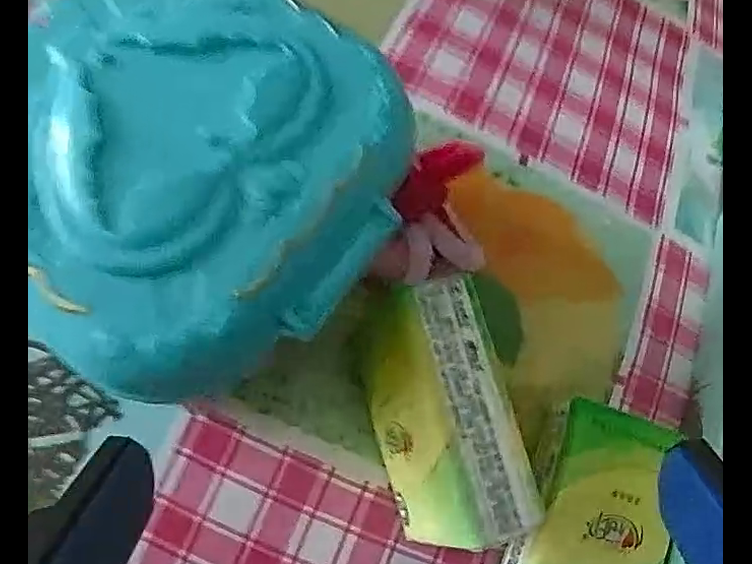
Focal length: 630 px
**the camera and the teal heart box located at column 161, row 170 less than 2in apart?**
No

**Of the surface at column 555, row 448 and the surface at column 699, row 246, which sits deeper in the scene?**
surface at column 699, row 246

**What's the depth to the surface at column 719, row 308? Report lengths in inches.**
7.9

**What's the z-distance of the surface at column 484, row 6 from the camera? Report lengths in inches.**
9.3

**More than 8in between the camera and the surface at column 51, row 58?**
No

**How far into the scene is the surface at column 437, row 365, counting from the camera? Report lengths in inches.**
5.4

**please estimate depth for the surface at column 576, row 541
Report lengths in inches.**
6.1

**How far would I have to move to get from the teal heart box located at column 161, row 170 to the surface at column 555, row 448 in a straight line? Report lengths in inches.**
5.1

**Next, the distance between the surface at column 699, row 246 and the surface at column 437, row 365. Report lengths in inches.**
5.8

